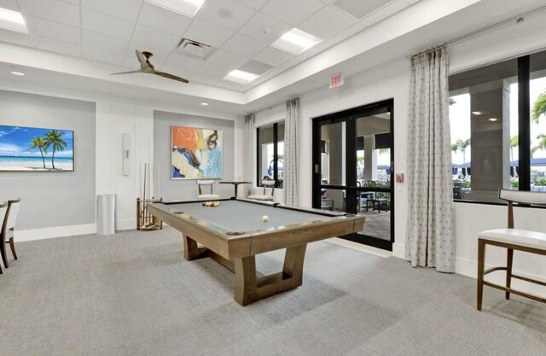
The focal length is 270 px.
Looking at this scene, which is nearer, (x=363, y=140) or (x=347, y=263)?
(x=347, y=263)

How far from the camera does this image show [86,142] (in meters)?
5.64

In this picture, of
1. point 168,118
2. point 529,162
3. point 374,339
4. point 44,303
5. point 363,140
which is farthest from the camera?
point 168,118

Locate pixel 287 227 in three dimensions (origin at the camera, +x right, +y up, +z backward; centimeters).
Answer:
(11, -37, -204)

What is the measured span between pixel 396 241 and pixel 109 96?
6.26 meters

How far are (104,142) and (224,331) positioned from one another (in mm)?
5283

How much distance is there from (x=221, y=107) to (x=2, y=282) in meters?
5.16

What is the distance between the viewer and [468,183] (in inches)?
139

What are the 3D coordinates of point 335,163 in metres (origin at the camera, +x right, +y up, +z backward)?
(1.26, 0.29, -5.42)

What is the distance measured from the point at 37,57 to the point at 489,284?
667 centimetres

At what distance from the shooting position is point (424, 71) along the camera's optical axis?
11.8ft

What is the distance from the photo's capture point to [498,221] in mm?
3076

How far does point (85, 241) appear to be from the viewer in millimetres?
4902

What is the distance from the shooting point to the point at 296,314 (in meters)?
2.31

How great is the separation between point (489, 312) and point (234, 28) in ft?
14.0

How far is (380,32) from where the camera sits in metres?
3.57

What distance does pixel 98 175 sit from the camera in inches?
225

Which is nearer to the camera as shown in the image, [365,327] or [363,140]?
[365,327]

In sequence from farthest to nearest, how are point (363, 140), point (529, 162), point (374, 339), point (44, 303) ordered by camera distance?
point (363, 140) > point (529, 162) > point (44, 303) > point (374, 339)

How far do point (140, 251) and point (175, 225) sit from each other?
2.04 meters

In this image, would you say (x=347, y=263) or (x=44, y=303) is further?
(x=347, y=263)

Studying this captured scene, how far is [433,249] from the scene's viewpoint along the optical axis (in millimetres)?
3459

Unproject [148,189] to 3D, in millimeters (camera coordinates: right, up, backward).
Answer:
(-2870, -276, -6246)
